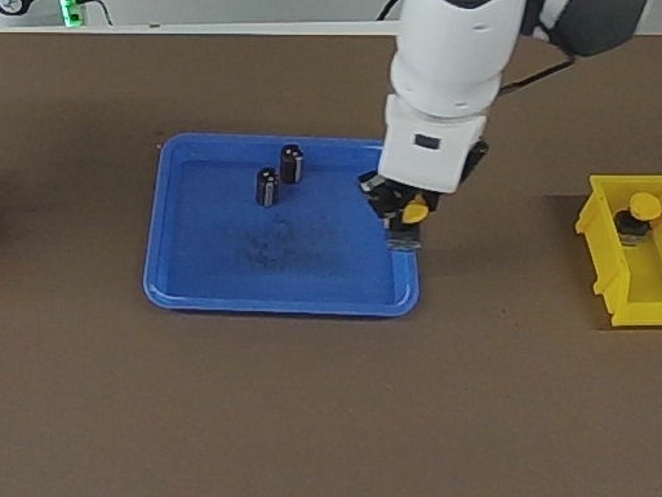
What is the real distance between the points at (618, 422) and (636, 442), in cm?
2.6
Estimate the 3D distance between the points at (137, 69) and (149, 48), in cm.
4.5
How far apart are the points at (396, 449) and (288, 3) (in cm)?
137.9
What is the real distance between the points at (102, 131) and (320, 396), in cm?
48.8
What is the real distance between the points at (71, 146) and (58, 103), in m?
0.08
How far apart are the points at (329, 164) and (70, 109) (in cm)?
38.3
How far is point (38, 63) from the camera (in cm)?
120.1
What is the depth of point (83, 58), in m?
1.21
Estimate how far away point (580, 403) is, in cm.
90.3
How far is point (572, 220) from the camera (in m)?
1.04
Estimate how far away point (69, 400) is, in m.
0.90
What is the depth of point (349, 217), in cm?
104.7
